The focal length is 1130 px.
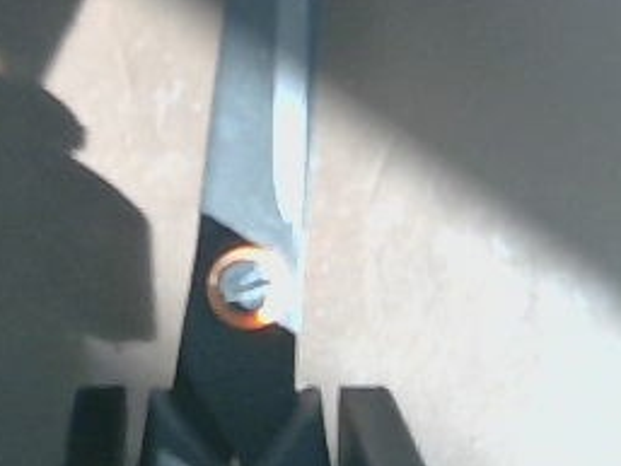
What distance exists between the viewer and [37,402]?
16.1cm

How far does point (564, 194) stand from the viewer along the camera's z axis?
0.515 feet

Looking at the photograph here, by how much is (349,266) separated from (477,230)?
1.8cm

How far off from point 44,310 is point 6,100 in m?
0.030

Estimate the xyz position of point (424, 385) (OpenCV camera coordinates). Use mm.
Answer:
(16, 21, 163)

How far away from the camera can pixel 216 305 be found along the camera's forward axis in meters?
0.146

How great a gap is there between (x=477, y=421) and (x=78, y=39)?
0.253ft

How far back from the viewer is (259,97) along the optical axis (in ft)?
0.470

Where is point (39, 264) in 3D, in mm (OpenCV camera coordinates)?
(-38, 5, 156)

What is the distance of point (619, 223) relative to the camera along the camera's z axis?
0.159 metres

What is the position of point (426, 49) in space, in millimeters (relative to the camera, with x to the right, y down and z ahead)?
(15, -24, 151)

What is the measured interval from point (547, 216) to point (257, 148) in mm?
42

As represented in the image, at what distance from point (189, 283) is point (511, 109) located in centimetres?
4.8

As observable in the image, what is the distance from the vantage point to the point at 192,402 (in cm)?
14.7

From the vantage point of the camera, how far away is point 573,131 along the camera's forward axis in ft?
0.508

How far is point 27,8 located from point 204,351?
0.051m

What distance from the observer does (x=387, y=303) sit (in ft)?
0.524

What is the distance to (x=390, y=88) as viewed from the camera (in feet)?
0.498
